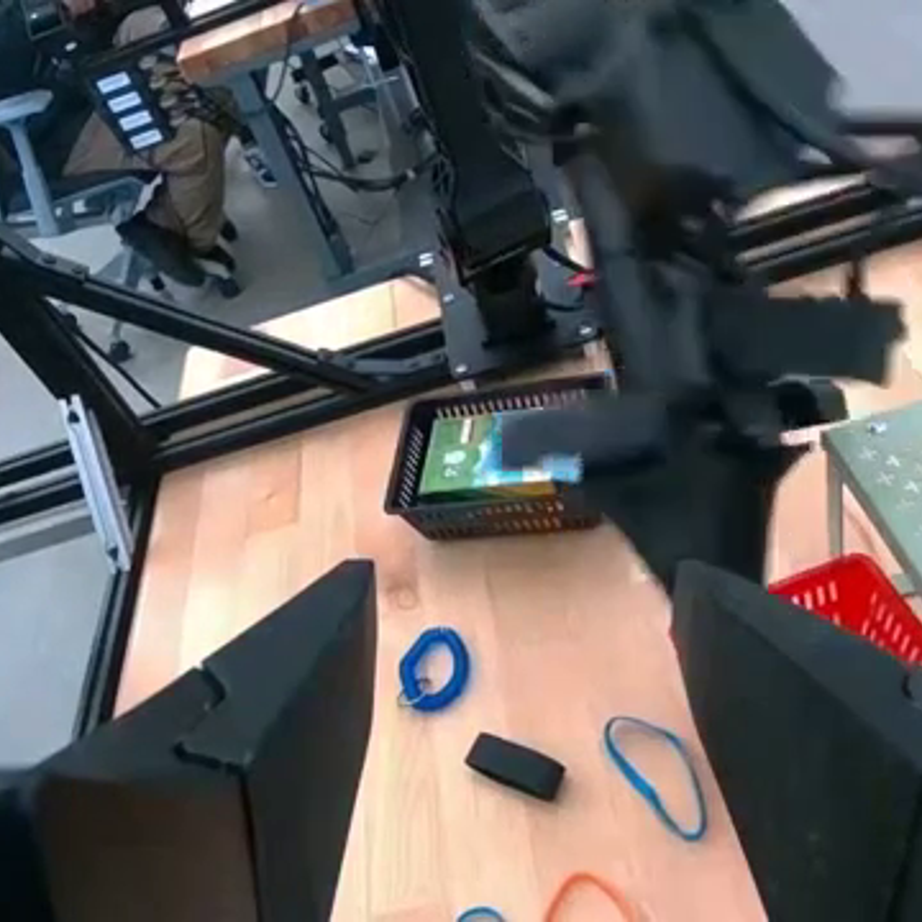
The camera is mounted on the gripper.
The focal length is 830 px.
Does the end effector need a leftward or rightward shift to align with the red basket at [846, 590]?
right
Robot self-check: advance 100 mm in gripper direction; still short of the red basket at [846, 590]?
Yes
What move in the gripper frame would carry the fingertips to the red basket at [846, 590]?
193 mm to the right / 163 mm down / 288 mm forward
